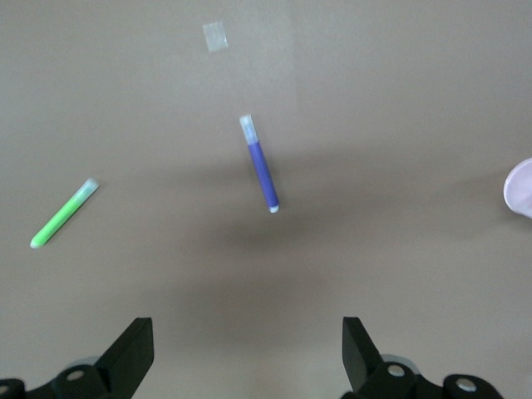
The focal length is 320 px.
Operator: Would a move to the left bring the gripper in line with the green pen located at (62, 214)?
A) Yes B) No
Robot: A
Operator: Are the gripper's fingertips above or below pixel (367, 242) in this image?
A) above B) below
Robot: B
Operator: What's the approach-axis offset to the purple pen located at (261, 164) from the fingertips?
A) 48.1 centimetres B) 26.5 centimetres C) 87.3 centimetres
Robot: B
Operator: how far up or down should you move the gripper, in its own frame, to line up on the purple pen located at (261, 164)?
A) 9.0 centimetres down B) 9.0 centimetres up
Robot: B
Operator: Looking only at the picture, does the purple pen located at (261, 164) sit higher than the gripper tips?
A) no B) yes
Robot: B
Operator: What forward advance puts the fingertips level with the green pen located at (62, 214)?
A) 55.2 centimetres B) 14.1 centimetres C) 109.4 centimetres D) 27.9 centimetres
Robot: D
